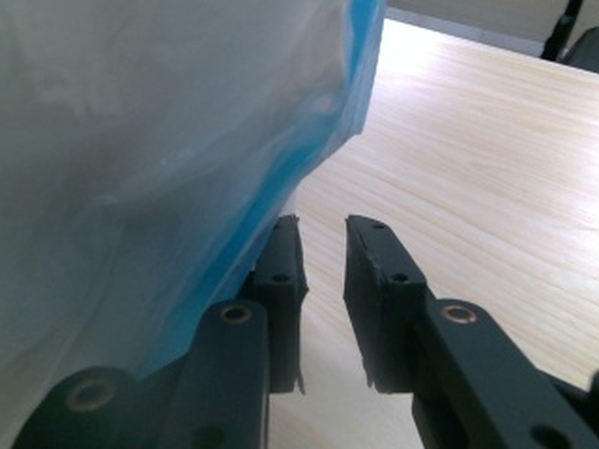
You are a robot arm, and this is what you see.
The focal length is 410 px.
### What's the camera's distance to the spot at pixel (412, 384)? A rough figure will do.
Approximately 0.08m

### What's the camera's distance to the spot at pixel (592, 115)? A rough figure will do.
Approximately 0.32m

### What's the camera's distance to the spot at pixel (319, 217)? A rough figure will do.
Approximately 0.24m

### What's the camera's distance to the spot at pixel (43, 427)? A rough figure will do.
Approximately 0.05m

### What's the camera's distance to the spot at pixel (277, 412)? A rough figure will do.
Approximately 0.17m

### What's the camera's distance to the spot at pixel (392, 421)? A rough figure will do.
Approximately 0.17m

